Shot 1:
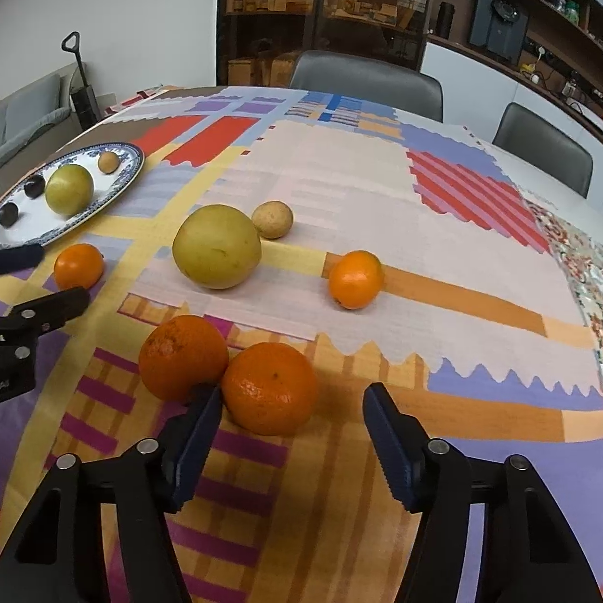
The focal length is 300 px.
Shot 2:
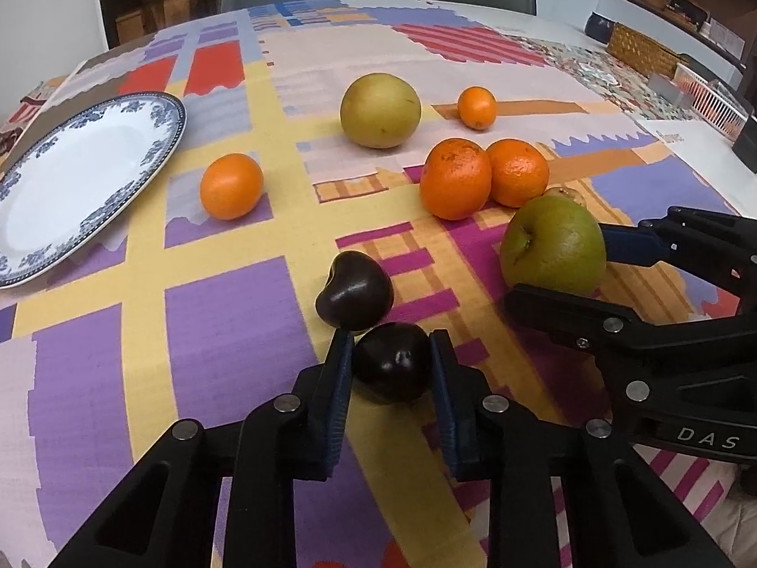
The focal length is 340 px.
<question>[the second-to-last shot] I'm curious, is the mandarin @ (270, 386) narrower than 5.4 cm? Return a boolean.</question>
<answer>True</answer>
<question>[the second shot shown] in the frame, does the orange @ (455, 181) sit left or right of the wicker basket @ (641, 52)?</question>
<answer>left</answer>
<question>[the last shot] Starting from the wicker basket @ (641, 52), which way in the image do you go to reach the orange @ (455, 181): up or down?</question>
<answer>down</answer>
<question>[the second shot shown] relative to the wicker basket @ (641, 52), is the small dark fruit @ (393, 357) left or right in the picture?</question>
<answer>left</answer>
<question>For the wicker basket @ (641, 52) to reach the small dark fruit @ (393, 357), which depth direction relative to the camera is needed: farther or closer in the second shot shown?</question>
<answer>closer</answer>
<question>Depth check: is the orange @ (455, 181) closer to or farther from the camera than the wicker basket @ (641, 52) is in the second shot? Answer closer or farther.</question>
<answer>closer</answer>
